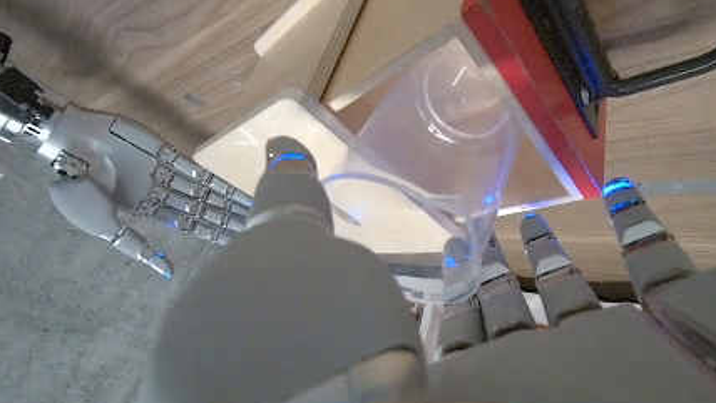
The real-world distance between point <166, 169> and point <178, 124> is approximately 9 centimeters.
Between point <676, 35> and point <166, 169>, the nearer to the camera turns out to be point <676, 35>.
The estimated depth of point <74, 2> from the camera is 40 centimeters.
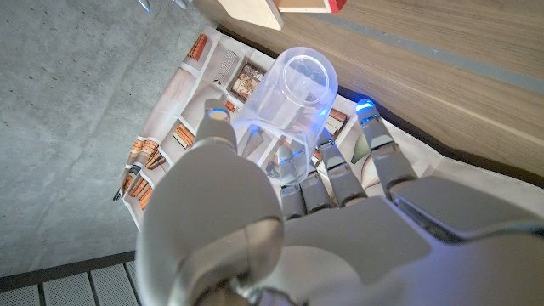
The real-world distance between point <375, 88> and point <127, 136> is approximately 113 centimeters.
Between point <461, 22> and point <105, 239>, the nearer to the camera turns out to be point <461, 22>.
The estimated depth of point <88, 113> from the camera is 81 centimeters.
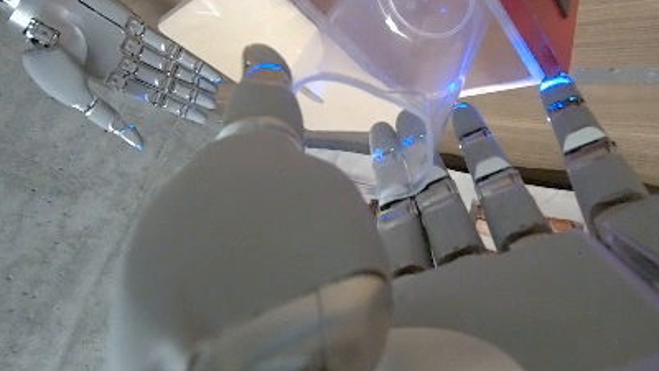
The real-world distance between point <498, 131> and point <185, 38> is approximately 36 centimeters.
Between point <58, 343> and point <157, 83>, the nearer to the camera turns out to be point <157, 83>.
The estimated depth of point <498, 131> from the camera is 44 centimeters.
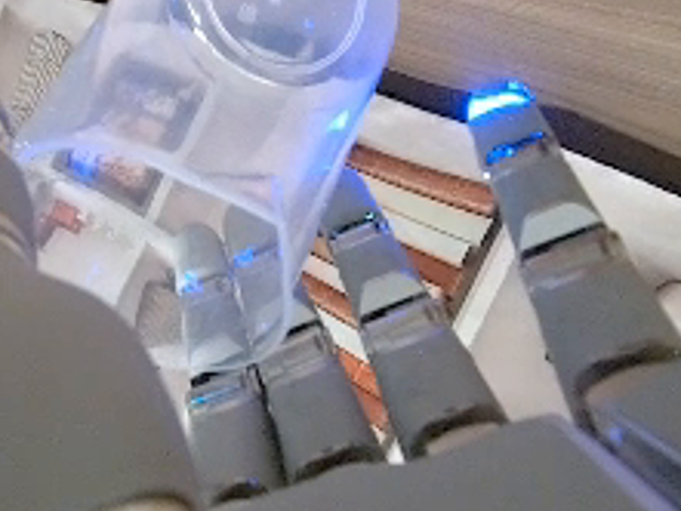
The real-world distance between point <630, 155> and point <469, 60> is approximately 13 centimeters.
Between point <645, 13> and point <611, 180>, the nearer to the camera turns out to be point <645, 13>.
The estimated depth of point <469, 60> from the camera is 55 centimeters.
